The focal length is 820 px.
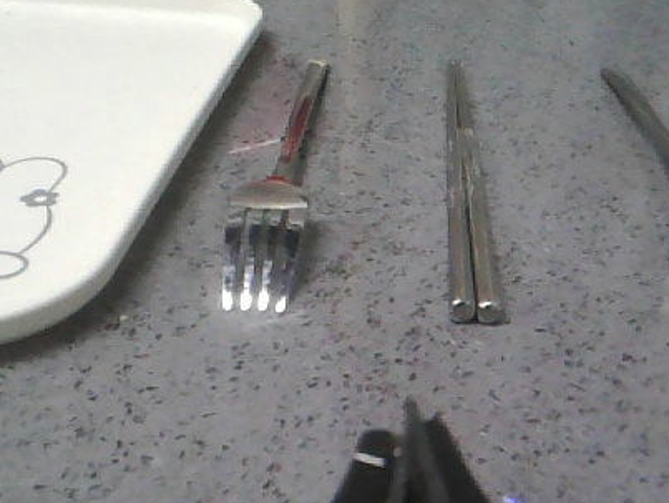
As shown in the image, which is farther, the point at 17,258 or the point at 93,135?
the point at 93,135

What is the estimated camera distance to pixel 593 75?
1.210 feet

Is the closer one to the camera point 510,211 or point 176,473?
point 176,473

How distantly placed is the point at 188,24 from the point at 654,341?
0.940 feet

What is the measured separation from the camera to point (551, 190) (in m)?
0.281

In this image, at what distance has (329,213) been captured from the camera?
269 millimetres

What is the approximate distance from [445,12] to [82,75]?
19.4cm

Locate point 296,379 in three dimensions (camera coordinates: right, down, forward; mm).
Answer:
(-9, 32, 203)

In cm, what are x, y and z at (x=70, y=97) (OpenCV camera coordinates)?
(-10.5, -6.1, 33.8)

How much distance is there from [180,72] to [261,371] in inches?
7.64

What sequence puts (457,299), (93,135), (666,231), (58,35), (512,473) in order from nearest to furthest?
(512,473) < (457,299) < (666,231) < (93,135) < (58,35)

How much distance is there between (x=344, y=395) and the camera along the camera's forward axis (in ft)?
0.648

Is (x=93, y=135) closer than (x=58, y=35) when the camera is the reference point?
Yes

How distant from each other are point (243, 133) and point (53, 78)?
0.094 m

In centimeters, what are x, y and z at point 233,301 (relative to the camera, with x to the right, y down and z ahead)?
(-2.8, 1.4, 22.8)

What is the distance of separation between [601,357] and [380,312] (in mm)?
60

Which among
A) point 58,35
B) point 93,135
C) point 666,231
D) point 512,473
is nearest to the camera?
point 512,473

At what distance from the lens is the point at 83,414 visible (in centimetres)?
19.4

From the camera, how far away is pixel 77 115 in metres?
0.325

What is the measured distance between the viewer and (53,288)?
209 millimetres

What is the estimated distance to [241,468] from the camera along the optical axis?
0.179 meters

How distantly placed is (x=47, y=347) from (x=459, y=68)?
0.755 ft

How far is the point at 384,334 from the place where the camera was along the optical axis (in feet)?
0.712
